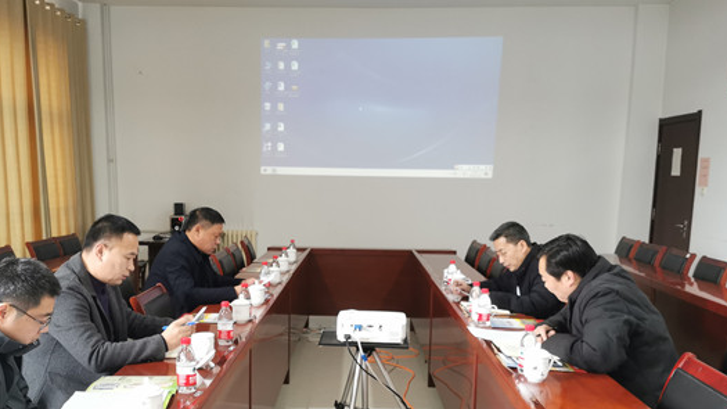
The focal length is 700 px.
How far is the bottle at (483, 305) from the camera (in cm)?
328.1
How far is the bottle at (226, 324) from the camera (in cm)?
288.2
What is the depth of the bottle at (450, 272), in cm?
427.2
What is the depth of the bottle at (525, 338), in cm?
248.3
